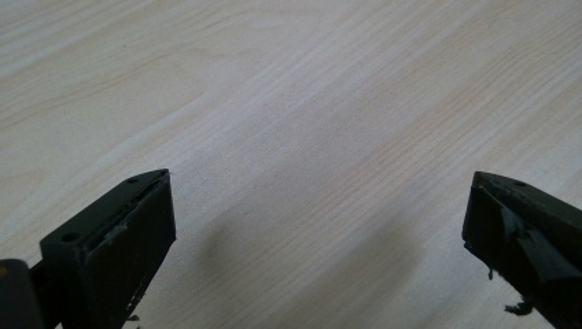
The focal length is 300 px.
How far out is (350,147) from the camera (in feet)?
0.418

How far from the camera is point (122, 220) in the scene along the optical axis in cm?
6.6

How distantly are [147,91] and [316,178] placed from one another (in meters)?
0.086

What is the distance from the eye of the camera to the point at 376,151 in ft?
0.416

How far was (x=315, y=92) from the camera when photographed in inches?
5.33

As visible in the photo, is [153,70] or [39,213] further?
[153,70]

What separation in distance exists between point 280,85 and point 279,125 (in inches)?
0.79

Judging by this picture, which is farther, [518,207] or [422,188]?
[422,188]

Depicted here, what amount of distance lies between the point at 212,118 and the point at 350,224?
0.074 metres

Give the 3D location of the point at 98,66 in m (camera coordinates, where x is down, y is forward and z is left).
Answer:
(-0.046, 0.139, 0.091)

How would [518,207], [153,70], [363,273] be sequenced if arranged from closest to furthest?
[518,207]
[363,273]
[153,70]

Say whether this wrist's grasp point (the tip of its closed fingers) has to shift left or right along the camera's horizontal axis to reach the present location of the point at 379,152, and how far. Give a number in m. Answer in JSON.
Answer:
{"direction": "right", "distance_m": 0.028}

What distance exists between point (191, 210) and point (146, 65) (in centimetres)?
7.4

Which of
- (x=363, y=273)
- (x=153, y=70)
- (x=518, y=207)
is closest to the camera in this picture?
(x=518, y=207)

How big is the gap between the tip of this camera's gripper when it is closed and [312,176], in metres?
0.010

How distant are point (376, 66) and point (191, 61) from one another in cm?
8.7

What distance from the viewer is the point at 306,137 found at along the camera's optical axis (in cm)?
12.8

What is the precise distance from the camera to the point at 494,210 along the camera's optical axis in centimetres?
7.7

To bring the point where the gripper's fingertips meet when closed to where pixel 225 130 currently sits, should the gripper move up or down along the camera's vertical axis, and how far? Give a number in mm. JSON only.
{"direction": "up", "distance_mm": 22}

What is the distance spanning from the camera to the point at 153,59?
0.140 metres

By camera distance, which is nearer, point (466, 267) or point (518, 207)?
point (518, 207)

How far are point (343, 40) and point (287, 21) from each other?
3.0 cm

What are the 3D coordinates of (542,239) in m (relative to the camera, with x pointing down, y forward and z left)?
(0.016, 0.064, -0.055)

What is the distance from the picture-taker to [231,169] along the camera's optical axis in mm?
124

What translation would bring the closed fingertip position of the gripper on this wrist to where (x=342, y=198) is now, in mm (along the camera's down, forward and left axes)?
(6, 7, -11)

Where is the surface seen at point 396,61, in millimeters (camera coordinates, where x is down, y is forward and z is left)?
(-49, 141, -50)

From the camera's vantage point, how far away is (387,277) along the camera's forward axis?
11.1 cm
